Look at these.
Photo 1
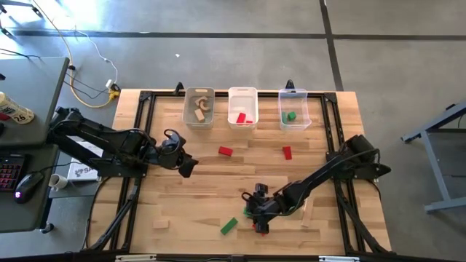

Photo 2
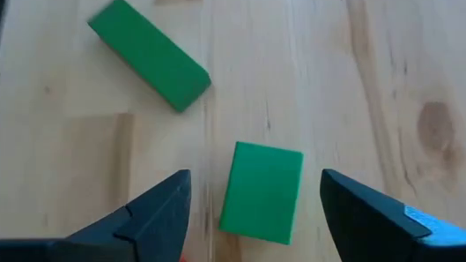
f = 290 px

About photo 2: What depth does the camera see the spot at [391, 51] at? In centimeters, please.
15.5 cm
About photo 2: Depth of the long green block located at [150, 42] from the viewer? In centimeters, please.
15.4 cm
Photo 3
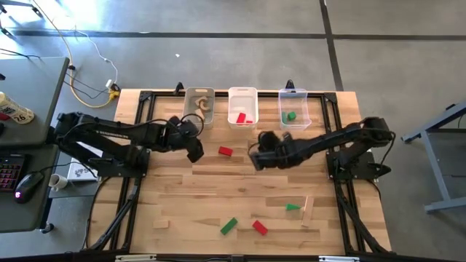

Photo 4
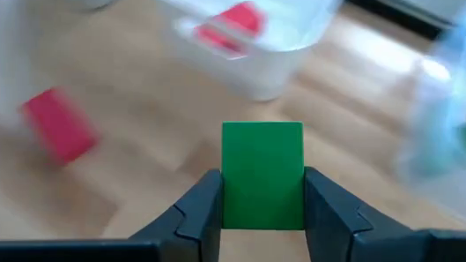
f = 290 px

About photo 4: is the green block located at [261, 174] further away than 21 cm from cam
no
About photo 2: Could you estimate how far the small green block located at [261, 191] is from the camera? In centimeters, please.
12.0 cm
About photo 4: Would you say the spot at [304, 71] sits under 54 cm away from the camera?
yes
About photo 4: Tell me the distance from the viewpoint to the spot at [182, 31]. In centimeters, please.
25.1 cm
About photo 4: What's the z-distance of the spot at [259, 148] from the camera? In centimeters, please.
10.1 cm
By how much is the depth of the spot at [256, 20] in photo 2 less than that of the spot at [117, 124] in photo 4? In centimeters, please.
8.4 cm
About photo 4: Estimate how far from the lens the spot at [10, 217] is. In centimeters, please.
21.0 cm
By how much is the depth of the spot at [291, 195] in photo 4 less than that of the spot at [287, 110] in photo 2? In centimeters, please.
5.3 cm
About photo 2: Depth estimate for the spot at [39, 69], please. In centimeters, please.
17.1 cm
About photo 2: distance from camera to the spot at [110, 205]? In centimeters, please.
14.4 cm
